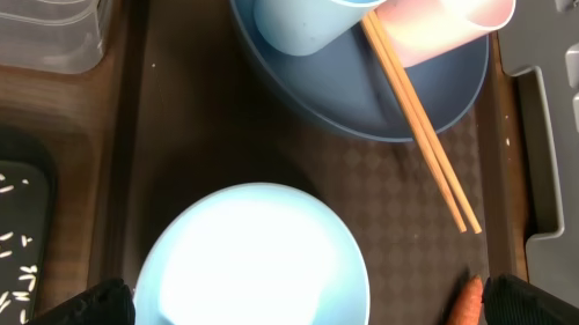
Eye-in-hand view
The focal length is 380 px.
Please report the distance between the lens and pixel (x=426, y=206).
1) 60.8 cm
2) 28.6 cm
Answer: 2)
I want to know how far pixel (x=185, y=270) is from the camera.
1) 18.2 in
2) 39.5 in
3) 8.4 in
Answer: 3)
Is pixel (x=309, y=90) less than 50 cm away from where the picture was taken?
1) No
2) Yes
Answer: 2)
